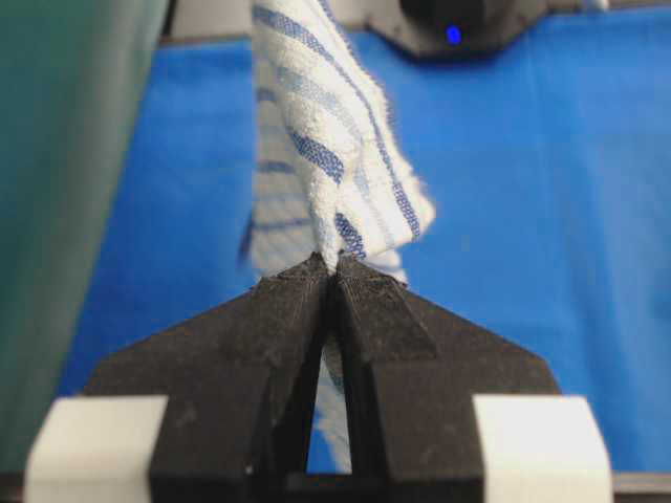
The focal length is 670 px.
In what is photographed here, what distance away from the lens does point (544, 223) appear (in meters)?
0.586

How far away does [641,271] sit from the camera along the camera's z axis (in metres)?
0.541

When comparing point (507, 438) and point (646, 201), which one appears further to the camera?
point (646, 201)

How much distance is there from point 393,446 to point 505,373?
19mm

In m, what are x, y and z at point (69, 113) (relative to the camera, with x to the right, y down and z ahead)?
(-0.245, -0.128, 0.641)

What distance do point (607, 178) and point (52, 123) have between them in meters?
0.511

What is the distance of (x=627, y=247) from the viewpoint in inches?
21.90

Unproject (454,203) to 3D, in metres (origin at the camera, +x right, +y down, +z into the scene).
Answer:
(0.120, -0.039, 0.616)

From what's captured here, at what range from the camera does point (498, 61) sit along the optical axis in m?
0.719

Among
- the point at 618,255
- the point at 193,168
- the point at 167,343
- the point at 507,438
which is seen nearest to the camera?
the point at 507,438

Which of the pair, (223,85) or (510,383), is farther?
(223,85)

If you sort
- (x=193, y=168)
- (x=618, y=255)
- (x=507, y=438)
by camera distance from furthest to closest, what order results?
(x=193, y=168)
(x=618, y=255)
(x=507, y=438)

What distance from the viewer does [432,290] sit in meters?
0.564

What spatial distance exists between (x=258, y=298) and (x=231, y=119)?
2.092 feet

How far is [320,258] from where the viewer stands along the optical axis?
0.508 ft

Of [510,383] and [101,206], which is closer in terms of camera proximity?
[510,383]

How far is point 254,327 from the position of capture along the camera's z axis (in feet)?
0.353

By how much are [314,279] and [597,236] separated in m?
0.490

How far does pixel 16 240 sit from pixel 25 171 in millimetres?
62

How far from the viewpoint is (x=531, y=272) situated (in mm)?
557

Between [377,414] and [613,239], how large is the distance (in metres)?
0.530

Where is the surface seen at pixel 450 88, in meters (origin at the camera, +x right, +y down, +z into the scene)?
(0.134, -0.167, 0.707)

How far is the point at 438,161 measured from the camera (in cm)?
64.9
